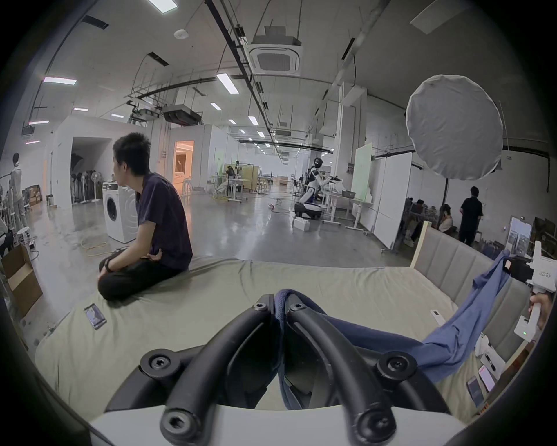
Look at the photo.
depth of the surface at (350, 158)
~5.23m.
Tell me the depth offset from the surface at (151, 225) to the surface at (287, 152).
~6.27m.
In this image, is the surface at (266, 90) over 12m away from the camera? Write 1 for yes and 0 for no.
0
